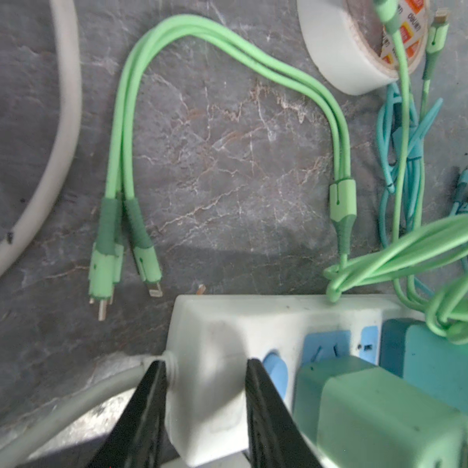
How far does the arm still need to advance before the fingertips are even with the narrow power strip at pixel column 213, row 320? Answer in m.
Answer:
Roughly 0.007 metres.
